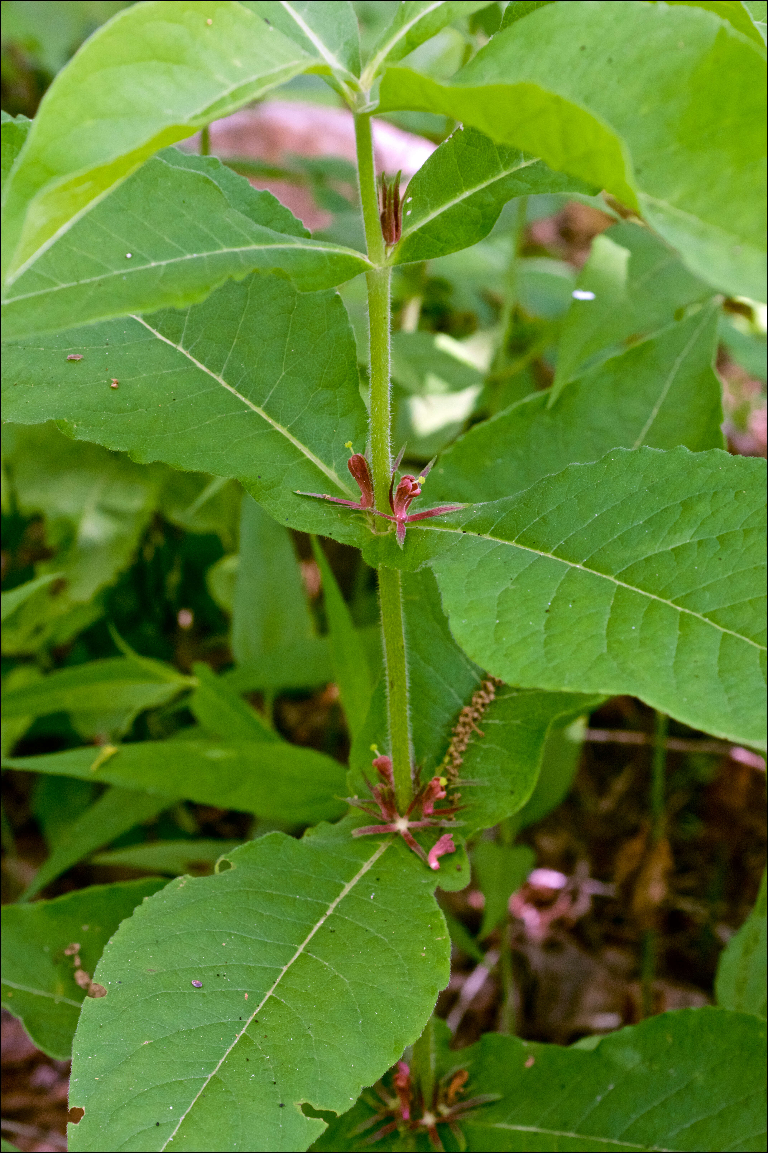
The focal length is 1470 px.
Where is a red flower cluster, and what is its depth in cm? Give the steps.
Position in the image: (405, 819)
Edges: (365, 782), (455, 846)
Size in pixels = √((455 − 365)² + (846 − 782)²) = 110 px
Real size ≈ 3.3 cm
Depth = focal length × real size / size in pixels = 1470 × 3.3 / 110 = 44.1 cm
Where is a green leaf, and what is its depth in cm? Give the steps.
Position in the image: (595, 415)
Edges: (429, 487), (711, 367)
Size in pixels = √((711 − 429)² + (487 − 367)²) = 306 px
Real size ≈ 10.3 cm
Depth = focal length × real size / size in pixels = 1470 × 10.3 / 306 = 49.5 cm
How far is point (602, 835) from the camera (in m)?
0.73
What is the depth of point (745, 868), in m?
0.70
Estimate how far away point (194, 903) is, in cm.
39.2
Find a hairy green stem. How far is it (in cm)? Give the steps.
Position in the image: (383, 466)
Edges: (361, 114), (401, 812)
Size in pixels = √((401 − 361)² + (812 − 114)²) = 699 px
Real size ≈ 19.0 cm
Depth = focal length × real size / size in pixels = 1470 × 19.0 / 699 = 40.0 cm
